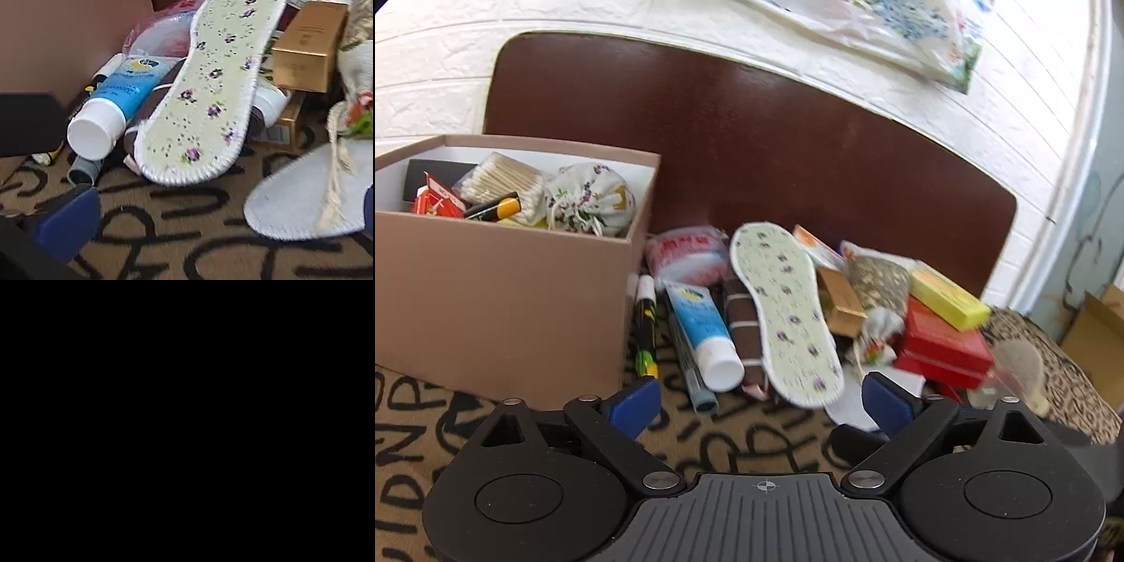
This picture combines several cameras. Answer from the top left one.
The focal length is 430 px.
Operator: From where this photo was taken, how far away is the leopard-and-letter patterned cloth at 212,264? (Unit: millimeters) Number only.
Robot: 180
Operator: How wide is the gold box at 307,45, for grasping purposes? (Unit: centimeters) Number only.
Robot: 3.4
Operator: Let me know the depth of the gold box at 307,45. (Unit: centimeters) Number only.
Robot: 23.5
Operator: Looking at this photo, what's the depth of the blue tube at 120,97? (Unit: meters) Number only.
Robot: 0.252
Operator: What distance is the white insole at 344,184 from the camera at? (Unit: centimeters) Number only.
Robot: 20.5
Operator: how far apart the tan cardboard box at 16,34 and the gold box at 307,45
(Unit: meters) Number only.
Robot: 0.179
